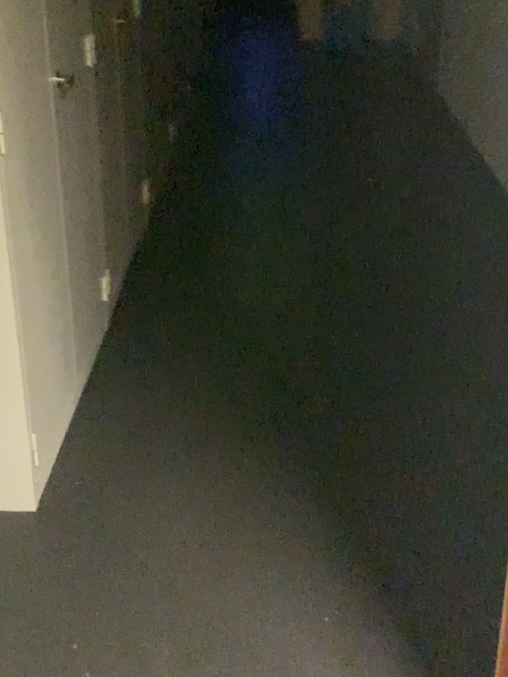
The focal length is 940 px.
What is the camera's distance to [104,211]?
10.7ft

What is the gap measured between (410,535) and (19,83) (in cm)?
141

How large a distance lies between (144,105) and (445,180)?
1570 millimetres

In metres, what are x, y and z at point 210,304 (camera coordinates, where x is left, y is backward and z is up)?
(0.16, -3.43, 0.12)

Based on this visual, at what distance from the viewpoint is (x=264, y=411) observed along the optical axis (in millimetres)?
2788

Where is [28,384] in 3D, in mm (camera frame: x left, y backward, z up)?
(553, -2331, -112)

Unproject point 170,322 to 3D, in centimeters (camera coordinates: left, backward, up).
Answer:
(29, -330, 6)

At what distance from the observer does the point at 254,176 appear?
4787 millimetres

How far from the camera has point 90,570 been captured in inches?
85.6

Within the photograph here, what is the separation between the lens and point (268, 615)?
81.1 inches

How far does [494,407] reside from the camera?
277cm

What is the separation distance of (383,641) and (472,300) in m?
1.70

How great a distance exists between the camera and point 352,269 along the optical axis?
12.1 feet

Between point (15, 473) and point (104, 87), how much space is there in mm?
1494

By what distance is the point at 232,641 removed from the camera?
6.54 feet

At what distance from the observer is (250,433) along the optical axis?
2690 mm
